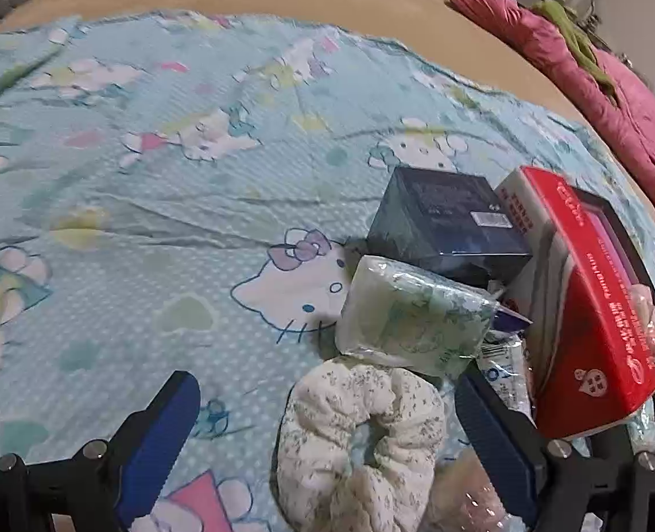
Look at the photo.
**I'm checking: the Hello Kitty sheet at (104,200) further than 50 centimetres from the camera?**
no

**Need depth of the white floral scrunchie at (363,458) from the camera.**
Its depth is about 16.2 centimetres.

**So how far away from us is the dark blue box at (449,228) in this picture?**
Around 18.6 centimetres.

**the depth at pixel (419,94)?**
Estimated at 40.4 centimetres.

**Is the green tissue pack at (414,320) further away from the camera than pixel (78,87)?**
no

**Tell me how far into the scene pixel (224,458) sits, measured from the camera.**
14.2 centimetres.

